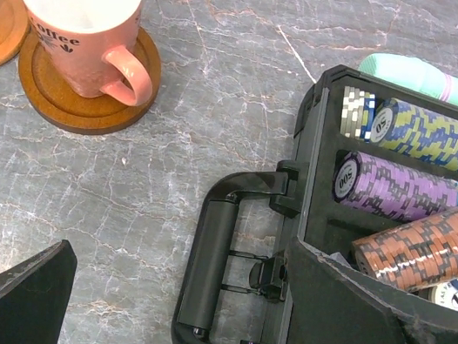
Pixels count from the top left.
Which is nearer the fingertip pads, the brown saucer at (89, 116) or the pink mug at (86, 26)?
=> The answer is the pink mug.
